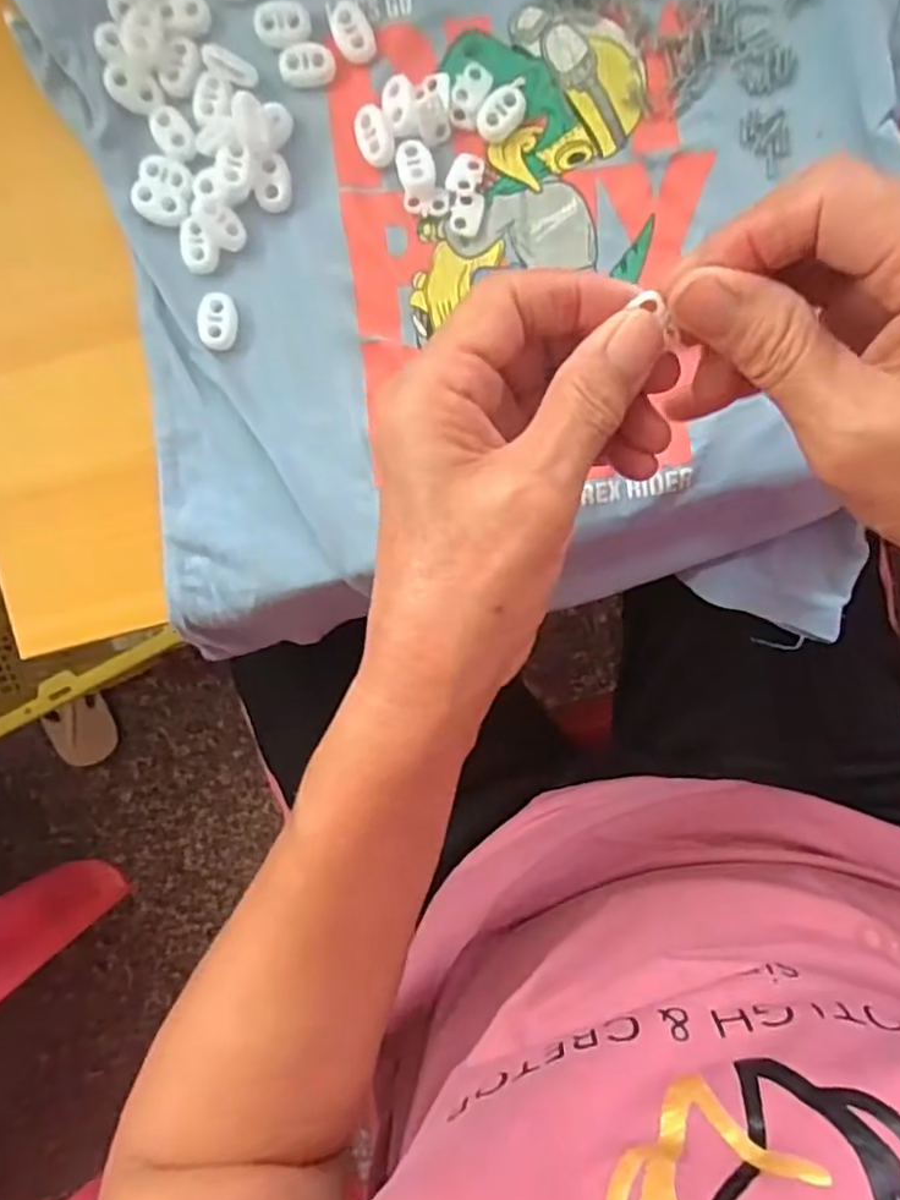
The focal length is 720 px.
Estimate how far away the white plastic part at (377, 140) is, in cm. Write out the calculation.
Edges: (361, 107), (388, 166)
Physical size ≈ 2.6 cm
Size in the image = √((388 - 361)² + (166 - 107)²) = 65 px
Distance = focal length × physical size / size in the image = 720 × 2.6 / 65 = 28.8 cm
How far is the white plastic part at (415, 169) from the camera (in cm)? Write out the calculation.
Edges: (409, 139), (423, 198)
Physical size ≈ 2.5 cm
Size in the image = √((423 - 409)² + (198 - 139)²) = 61 px
Distance = focal length × physical size / size in the image = 720 × 2.5 / 61 = 29.5 cm
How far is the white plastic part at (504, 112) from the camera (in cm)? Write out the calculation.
Edges: (500, 85), (500, 143)
Physical size ≈ 2.4 cm
Size in the image = 143 - 85 = 58 px
Distance = focal length × physical size / size in the image = 720 × 2.4 / 58 = 29.8 cm
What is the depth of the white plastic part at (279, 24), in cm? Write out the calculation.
Edges: (253, 24), (311, 24)
Physical size ≈ 2.3 cm
Size in the image = 311 - 253 = 58 px
Distance = focal length × physical size / size in the image = 720 × 2.3 / 58 = 28.6 cm
